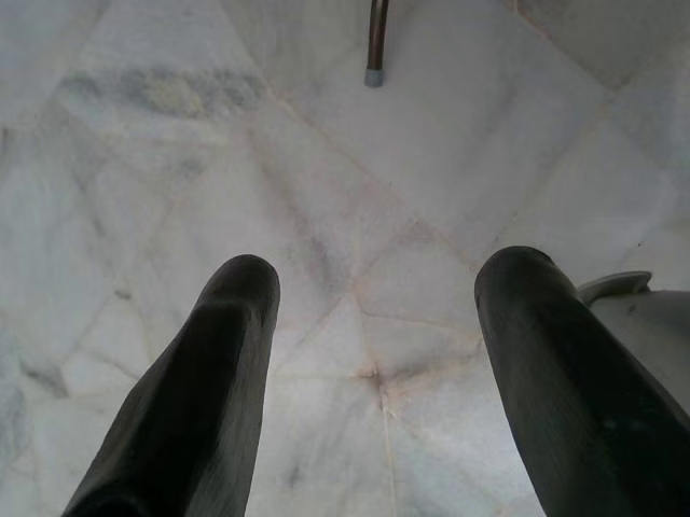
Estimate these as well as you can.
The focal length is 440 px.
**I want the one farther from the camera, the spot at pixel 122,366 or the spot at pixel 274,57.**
The spot at pixel 122,366.

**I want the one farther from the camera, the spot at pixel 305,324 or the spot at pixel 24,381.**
The spot at pixel 24,381.

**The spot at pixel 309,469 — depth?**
66.9 centimetres.

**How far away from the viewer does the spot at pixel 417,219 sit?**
60.7 centimetres.

